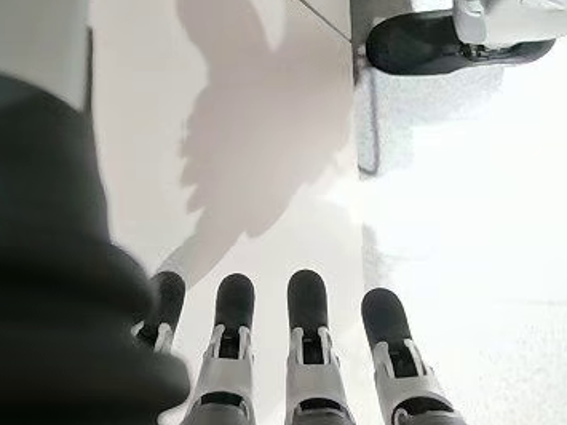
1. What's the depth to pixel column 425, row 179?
about 622 mm
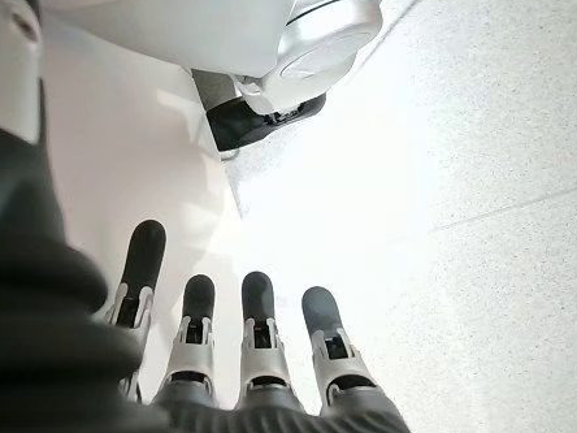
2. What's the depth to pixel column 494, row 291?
about 673 mm
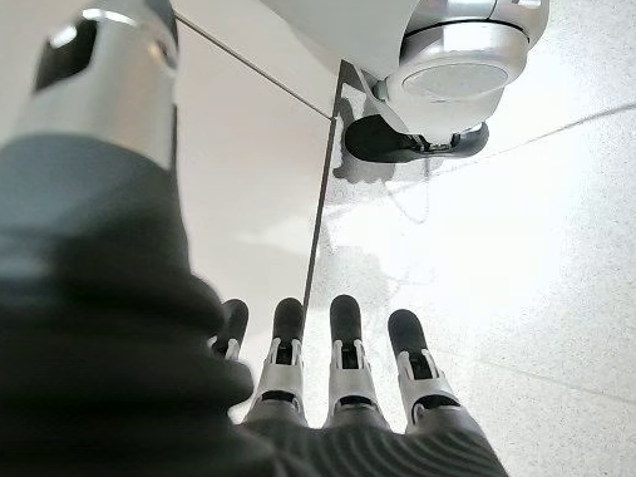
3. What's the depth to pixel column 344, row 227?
about 622 mm
